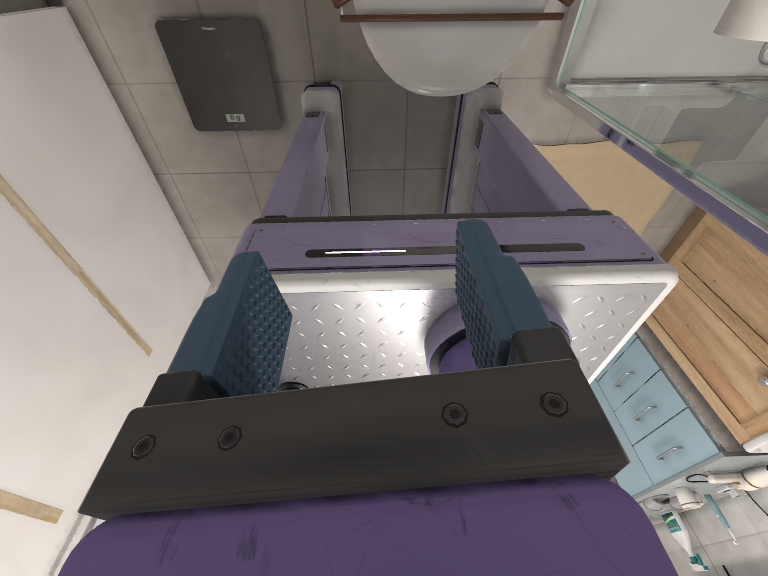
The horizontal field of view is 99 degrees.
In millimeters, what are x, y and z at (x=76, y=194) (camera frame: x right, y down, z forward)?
(-862, -262, 920)

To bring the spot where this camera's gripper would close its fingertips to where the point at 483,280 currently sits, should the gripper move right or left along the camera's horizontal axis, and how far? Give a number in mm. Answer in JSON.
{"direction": "right", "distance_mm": 36}

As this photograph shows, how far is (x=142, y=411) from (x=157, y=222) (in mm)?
1469

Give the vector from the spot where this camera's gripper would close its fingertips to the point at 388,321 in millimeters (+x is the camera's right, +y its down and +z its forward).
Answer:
(14, 50, 305)

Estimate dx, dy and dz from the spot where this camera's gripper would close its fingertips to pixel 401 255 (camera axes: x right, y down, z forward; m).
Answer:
(0.030, -0.035, 0.282)

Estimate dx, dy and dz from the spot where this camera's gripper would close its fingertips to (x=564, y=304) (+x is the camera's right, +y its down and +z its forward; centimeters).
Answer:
(24.1, 2.7, 29.3)

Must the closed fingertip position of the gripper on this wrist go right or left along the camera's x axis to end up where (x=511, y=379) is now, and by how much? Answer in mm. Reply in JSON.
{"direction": "right", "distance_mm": 32}

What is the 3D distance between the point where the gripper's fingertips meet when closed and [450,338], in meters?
0.290

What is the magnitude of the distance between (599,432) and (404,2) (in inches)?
29.45

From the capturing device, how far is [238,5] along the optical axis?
3.029 ft

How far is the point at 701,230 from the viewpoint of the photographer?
1370 millimetres

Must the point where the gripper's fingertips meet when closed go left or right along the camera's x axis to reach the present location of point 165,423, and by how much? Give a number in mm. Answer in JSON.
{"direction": "left", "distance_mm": 37}

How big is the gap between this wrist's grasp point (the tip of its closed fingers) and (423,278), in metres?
0.264

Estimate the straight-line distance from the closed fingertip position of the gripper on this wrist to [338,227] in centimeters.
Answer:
34.0

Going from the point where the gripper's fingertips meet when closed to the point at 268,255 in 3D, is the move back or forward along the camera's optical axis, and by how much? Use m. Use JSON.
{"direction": "forward", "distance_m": 0.283}

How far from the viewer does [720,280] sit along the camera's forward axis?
51.45 inches

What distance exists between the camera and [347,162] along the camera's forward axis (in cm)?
117.8

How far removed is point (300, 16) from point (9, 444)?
1299mm

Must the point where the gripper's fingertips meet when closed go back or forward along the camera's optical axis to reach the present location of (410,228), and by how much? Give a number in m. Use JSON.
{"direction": "forward", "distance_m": 0.324}

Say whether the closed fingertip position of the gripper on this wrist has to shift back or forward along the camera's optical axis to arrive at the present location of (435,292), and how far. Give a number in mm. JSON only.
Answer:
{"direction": "forward", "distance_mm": 270}
